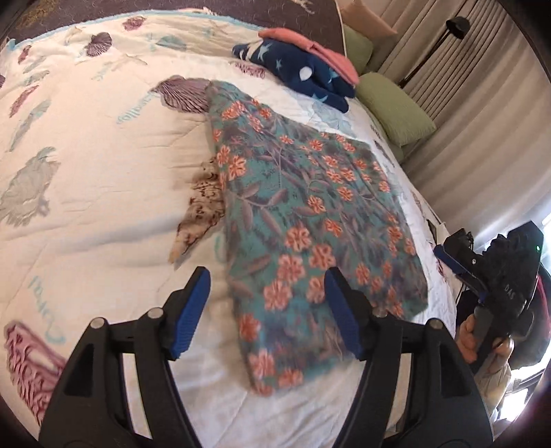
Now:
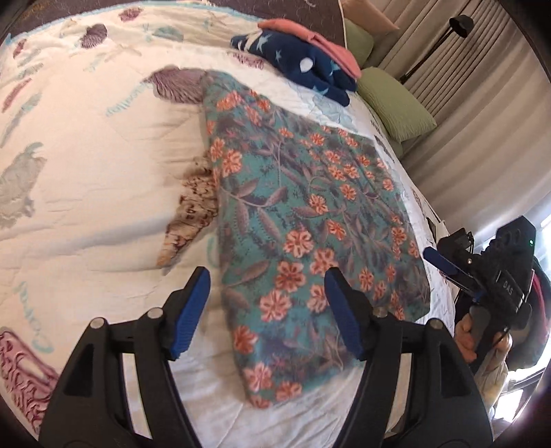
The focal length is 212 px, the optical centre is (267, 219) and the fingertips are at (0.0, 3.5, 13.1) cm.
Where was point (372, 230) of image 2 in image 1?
[369, 229]
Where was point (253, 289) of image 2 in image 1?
[257, 280]
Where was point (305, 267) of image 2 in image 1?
[304, 261]
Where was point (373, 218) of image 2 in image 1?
[370, 218]
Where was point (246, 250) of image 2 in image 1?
[250, 245]
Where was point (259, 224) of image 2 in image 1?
[262, 222]
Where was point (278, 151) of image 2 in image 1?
[279, 156]
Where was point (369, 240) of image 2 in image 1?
[365, 238]
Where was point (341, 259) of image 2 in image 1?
[338, 254]
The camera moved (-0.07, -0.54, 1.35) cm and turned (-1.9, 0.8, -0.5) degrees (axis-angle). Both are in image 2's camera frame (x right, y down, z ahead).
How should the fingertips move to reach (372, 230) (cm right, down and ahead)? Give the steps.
In image 1: (369, 229)
Lens distortion: small
With the camera's turn undone = (369, 229) rotated by (1.9, -0.8, 0.5) degrees = (365, 223)
Shift in x = 365 - 372 = -7 px, too small to triangulate
Depth ≈ 17.3 cm
Right of the camera ≈ 9.5 cm
Down from the camera ≈ 1.0 cm
Offset = (right, down, depth) - fingertips = (9.5, 1.0, 17.3) - (0.0, 3.5, 13.1) = (9.5, -2.5, 4.2) cm
Would closing now pinch that exact spot? no
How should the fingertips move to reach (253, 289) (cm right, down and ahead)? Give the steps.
In image 1: (257, 280)
Lens distortion: small
With the camera's turn undone = (257, 280) rotated by (1.9, -0.8, 0.5) degrees = (254, 272)
Shift in y = 272 - 289 = -17 px
Pixels from centre = 272 - 219 = 53 px
Depth = (focal length · move down - pixels from centre · move ahead) / shift = (212 · (-0.54) - 53 · 1.35) / (-17) = (-114.48 - 71.55) / (-17) = -186.03 / (-17) = 10.9 cm
Right of the camera = (x - centre x) · depth / focal length = (253 - 267) · 10.9 / 212 = -0.7 cm
Down from the camera = (y - centre y) · depth / focal length = (289 - 219) · 10.9 / 212 = 3.6 cm
Offset = (right, down, depth) - fingertips = (-0.7, 3.6, 10.9) - (0.0, 3.5, 13.1) = (-0.7, 0.1, -2.2) cm
Would closing now pinch that exact spot? yes
